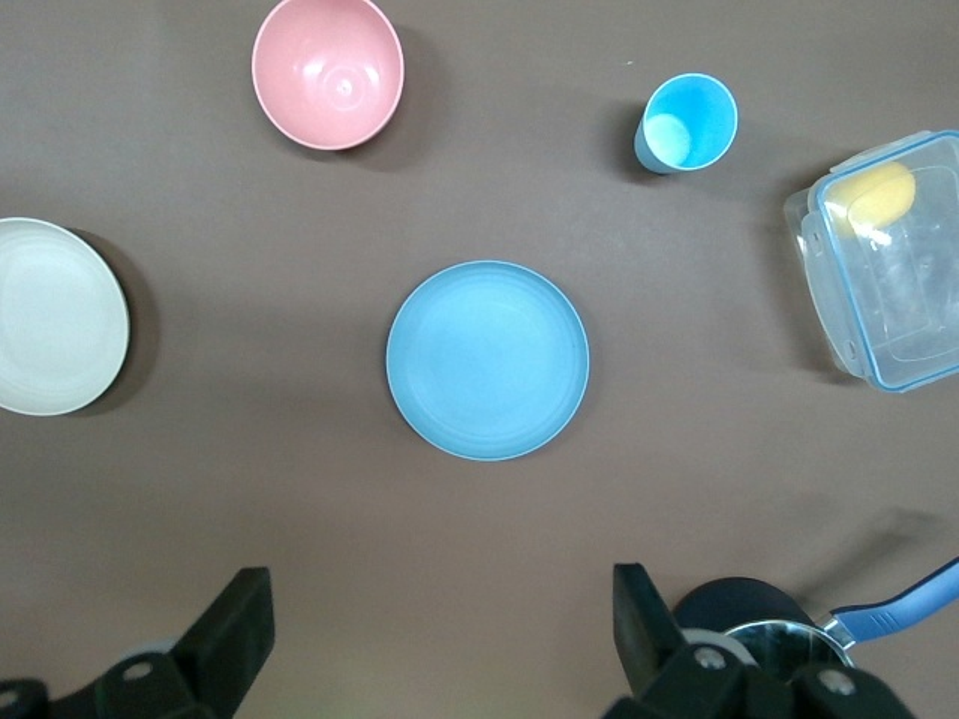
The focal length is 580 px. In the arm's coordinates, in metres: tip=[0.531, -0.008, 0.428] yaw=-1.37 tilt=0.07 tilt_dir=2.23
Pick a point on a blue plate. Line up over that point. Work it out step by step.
Blue plate: pixel (487, 348)
Going straight down, the gripper lands at: (493, 359)
Gap right in the picture ≈ -0.006 m
Gap up in the picture ≈ 0.011 m
Picture right, in the arm's axes = (cos(yaw), sin(yaw)) = (cos(-1.37), sin(-1.37)) = (0.199, -0.980)
Picture up, in the arm's axes = (-sin(yaw), cos(yaw)) = (0.980, 0.199)
Move = gap right × picture right + gap up × picture up = -0.006 × (0.199, -0.980) + 0.011 × (0.980, 0.199) = (0.010, 0.008) m
Target = tip + move = (0.531, -0.008) + (0.010, 0.008) = (0.541, 0.000) m
Length of the move = √(0.010² + 0.008²) = 0.013 m
Lined up already (within 0.02 m)? 0.013 < 0.02, so yes
